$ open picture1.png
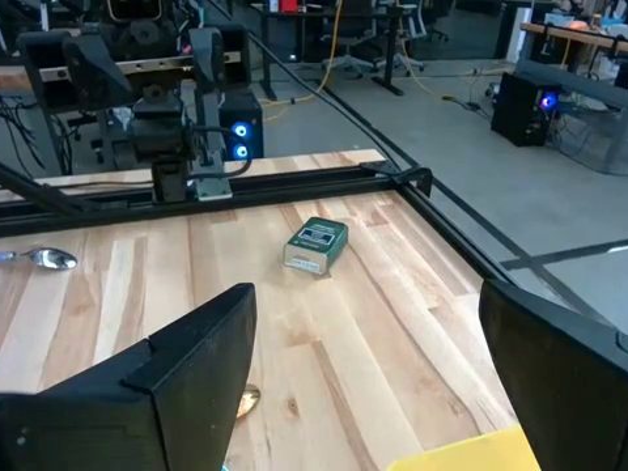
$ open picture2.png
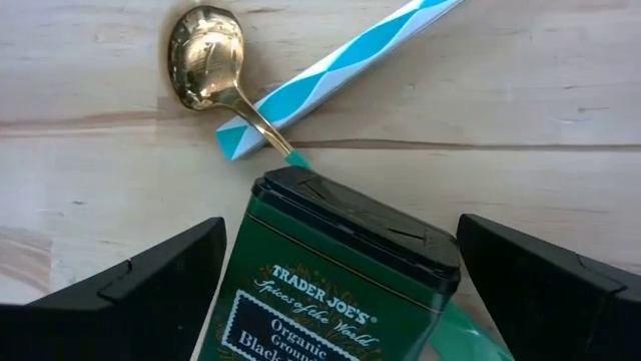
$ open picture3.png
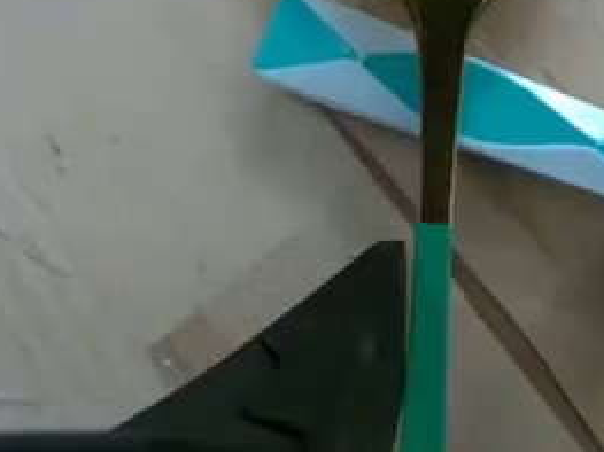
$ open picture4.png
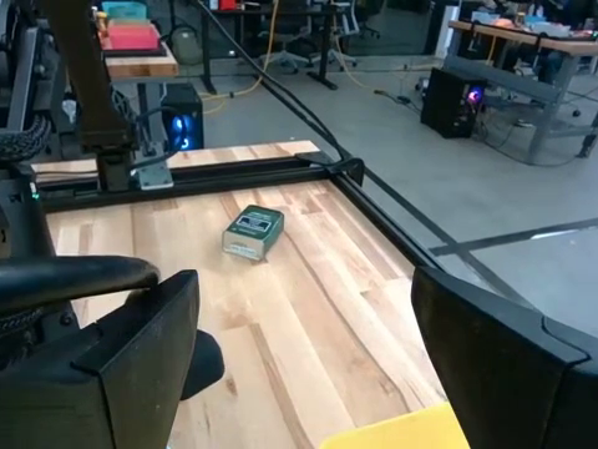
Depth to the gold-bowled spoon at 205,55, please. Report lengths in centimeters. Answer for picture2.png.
12.7
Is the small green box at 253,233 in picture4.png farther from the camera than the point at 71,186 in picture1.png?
No
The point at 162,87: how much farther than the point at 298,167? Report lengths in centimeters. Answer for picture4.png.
78.4
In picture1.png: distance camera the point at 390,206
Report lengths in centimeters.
69.1
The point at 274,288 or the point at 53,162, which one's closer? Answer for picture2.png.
point at 274,288
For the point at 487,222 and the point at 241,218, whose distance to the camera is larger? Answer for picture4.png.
point at 487,222
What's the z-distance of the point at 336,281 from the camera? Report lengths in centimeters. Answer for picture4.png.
51.2
